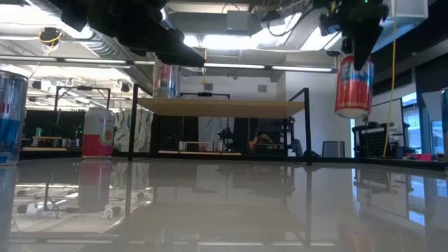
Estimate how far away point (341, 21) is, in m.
0.466
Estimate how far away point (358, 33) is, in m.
0.431
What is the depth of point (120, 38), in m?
0.267
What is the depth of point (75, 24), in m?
0.353
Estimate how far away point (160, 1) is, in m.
0.337
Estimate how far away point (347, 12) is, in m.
0.457
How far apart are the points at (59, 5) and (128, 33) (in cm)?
18.3
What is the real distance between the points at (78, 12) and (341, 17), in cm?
47.3
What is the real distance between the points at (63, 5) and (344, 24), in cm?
52.4
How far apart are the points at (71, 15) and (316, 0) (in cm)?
47.5
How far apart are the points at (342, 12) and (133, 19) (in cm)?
40.7
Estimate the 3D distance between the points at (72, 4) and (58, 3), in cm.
4.3
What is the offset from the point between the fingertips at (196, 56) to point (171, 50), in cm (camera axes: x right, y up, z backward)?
-2.7, -0.2, 3.3
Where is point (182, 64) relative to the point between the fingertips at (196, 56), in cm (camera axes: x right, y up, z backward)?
-2.7, 0.1, -4.3
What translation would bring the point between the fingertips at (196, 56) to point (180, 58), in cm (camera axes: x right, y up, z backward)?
-2.9, 0.9, -4.1
